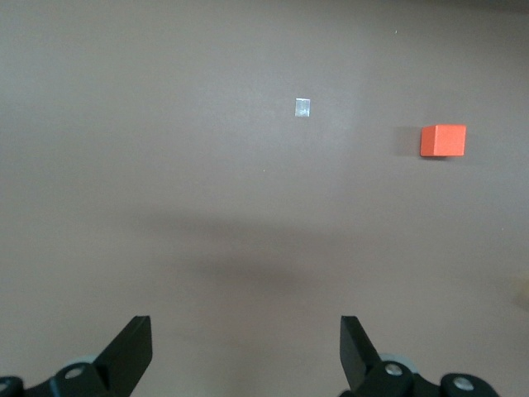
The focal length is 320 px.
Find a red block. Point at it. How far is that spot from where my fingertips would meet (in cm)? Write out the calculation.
Where the fingertips would meet: at (247, 323), depth ≈ 16.4 cm
Red block: at (441, 140), depth ≈ 51.5 cm
Forward = object depth - fingertip depth = 51.5 - 16.4 = 35.1 cm
Right of the fingertips ≈ 29.3 cm
Down from the fingertips ≈ -16.2 cm
Distance = sqrt(forward^2 + right^2 + down^2) = sqrt(35.1^2 + 29.3^2 + (-16.2)^2) = 48.5 cm
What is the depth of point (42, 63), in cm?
53.5
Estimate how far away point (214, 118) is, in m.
0.55
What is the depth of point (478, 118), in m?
0.55
